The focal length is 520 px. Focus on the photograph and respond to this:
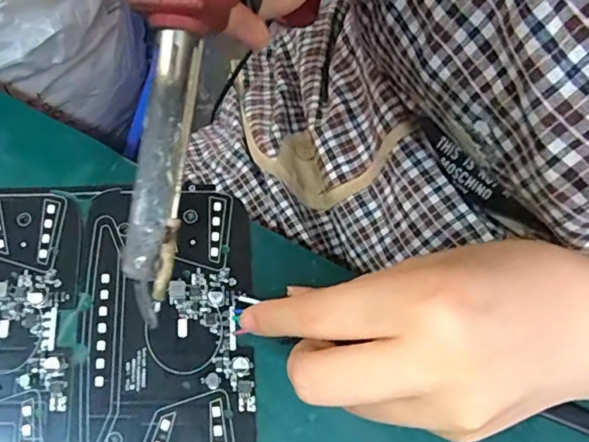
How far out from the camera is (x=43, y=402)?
0.20 m

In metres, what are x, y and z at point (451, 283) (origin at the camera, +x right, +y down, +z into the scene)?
(0.047, 0.020, 0.175)

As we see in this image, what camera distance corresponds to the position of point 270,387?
222 mm

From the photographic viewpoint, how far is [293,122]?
0.39m

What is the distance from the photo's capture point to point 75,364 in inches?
8.34

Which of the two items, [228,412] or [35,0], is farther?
[35,0]

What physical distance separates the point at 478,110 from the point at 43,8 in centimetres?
60.3

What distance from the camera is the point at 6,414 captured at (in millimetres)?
201

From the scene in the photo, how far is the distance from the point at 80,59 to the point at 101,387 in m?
0.64

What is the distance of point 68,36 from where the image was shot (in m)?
0.66

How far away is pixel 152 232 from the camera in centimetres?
16.7

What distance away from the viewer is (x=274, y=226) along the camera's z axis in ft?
1.15

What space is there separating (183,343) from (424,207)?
0.15m

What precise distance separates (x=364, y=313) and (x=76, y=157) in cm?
16.0

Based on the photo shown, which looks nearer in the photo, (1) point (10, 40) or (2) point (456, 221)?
(2) point (456, 221)

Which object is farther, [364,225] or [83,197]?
[364,225]

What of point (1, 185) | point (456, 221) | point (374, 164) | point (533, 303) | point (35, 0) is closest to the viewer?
point (533, 303)

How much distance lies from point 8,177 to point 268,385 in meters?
0.16

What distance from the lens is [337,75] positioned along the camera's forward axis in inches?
14.21

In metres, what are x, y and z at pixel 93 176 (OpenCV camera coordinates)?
(-0.099, -0.022, 0.243)

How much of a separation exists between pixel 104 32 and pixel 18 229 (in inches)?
24.55

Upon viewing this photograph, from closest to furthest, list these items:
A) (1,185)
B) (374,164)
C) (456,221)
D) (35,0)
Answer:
(1,185) < (456,221) < (374,164) < (35,0)

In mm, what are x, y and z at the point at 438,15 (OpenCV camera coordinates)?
(52, -78, 213)
